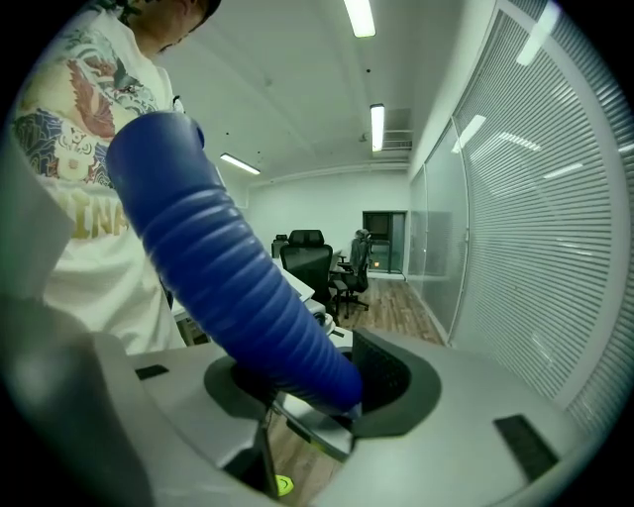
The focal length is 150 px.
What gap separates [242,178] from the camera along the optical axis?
4499 mm

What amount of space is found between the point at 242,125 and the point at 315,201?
2726 mm

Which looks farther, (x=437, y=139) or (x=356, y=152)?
(x=356, y=152)

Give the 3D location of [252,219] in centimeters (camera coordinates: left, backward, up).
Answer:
(243.8, -504.8, 126.0)

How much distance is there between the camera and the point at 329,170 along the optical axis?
3846 mm

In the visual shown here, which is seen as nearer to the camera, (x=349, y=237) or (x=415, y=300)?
(x=415, y=300)

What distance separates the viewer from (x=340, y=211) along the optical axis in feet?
13.596

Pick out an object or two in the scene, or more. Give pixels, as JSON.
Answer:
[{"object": "blue grip", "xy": [229, 286]}]

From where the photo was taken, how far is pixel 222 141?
109.27 inches

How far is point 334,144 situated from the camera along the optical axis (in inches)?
132.82

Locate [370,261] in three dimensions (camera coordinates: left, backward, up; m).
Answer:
(-1.522, -4.325, -0.228)

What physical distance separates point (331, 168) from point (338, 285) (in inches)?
145.34

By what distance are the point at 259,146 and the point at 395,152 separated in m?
3.464

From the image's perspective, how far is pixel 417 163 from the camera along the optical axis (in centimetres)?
243.3

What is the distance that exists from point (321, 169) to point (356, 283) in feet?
11.146

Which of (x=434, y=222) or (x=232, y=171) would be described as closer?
(x=434, y=222)

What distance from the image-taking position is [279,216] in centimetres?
470.1

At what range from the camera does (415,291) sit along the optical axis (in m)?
2.718
